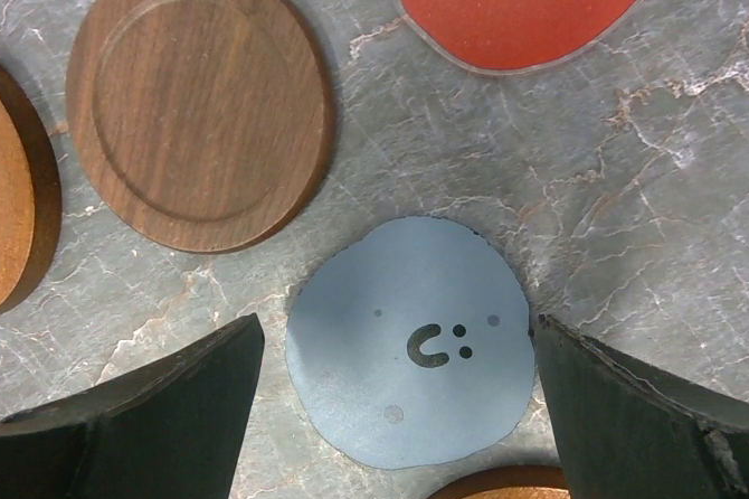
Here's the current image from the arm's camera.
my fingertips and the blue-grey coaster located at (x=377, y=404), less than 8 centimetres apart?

Yes.

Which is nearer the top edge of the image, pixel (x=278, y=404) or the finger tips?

The finger tips.

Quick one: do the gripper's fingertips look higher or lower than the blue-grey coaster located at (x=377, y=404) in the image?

Higher.

